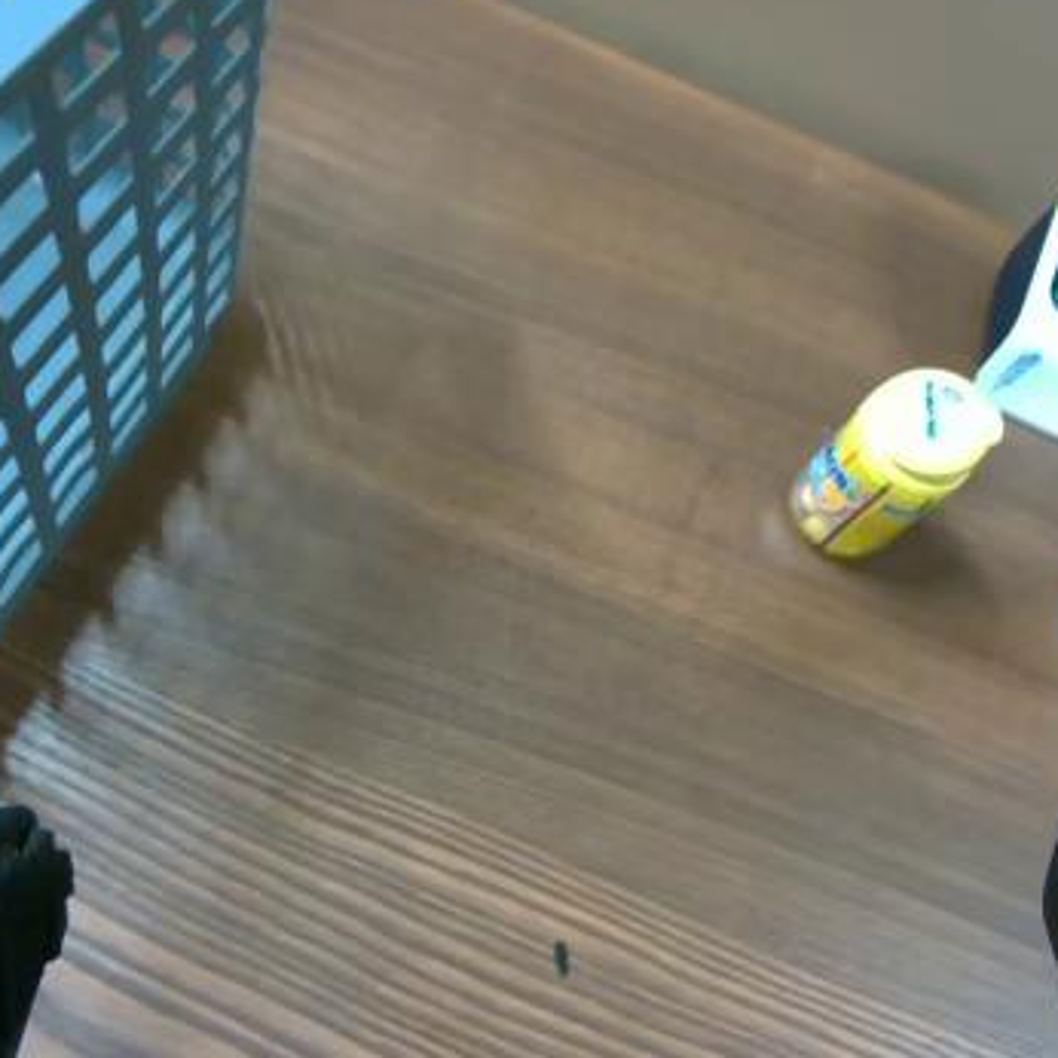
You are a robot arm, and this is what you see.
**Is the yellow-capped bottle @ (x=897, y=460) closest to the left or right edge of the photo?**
right

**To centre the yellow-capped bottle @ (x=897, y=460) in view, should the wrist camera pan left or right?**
right

